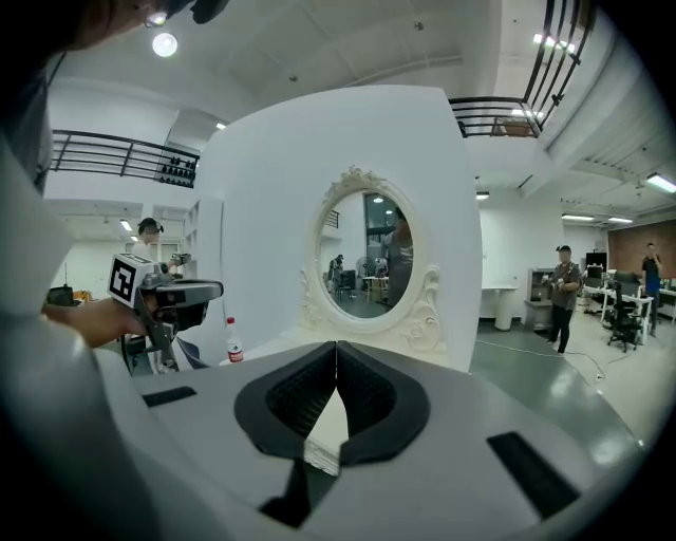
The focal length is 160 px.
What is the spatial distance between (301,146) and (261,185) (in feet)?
1.405

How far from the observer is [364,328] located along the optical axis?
62.7 centimetres

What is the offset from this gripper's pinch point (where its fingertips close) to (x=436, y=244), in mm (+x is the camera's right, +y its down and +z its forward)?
(348, -132, 398)

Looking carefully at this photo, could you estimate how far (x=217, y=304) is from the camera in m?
1.426

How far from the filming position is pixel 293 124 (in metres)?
0.870

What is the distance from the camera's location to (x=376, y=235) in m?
0.643

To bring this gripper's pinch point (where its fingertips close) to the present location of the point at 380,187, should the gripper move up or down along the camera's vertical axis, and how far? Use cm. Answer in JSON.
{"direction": "up", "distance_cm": 36.1}

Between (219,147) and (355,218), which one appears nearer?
(355,218)

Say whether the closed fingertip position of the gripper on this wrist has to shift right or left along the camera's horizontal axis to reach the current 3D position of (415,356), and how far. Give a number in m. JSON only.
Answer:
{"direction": "right", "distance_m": 0.290}

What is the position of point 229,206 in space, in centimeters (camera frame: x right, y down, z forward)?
(-109.0, -60.7, 136.6)

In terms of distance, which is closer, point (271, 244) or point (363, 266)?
point (363, 266)

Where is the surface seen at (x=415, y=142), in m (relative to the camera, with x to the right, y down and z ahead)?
(0.309, -0.503, 0.511)

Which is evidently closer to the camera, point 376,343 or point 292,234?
point 376,343

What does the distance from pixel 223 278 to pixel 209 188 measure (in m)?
1.472

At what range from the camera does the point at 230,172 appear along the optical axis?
1411 millimetres

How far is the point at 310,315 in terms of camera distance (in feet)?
2.556

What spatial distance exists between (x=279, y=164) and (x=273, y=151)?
19.0 centimetres

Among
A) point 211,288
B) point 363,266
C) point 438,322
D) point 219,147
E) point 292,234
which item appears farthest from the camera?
point 219,147

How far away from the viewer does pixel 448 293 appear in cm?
49.2

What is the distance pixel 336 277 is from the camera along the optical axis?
75.1 cm

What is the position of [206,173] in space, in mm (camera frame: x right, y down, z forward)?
(-2227, -1574, 2010)

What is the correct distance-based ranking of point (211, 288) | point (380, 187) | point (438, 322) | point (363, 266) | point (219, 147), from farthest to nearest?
1. point (219, 147)
2. point (363, 266)
3. point (380, 187)
4. point (438, 322)
5. point (211, 288)

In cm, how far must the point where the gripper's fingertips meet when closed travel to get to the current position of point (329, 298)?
66.0

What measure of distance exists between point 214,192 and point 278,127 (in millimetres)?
1328

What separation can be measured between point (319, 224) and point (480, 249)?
666 millimetres

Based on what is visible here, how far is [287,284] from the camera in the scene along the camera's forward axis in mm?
877

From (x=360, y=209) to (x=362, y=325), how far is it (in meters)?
0.492
